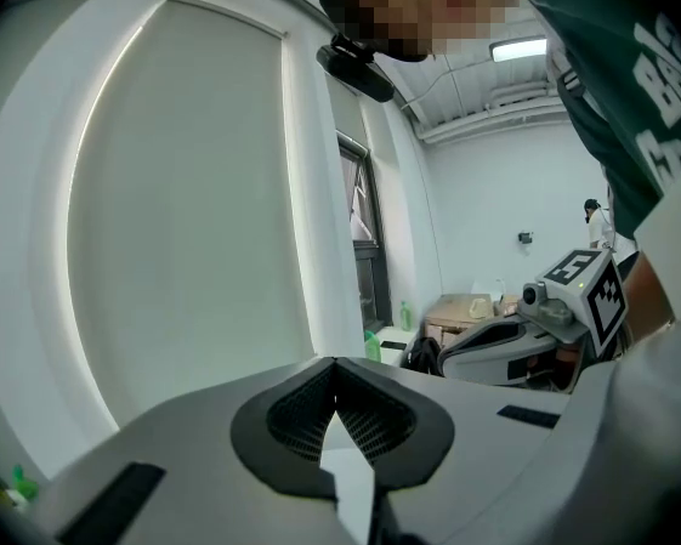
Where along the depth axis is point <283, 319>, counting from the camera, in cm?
It's roughly 66.6 cm from the lens.
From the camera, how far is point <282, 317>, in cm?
I'd say 66.4 cm.
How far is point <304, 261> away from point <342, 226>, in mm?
~210 mm
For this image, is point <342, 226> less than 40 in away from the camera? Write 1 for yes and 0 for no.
1
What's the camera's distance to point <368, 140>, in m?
Roughly 1.280 m.
